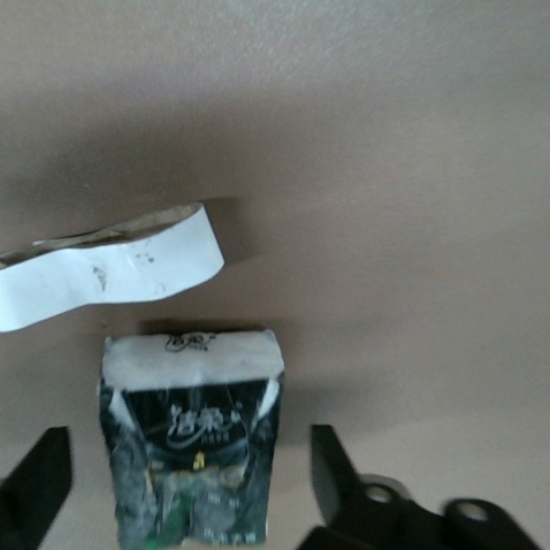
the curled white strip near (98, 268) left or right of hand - Left
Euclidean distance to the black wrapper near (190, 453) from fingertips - 37 mm
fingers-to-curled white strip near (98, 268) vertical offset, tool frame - Up by 67 mm
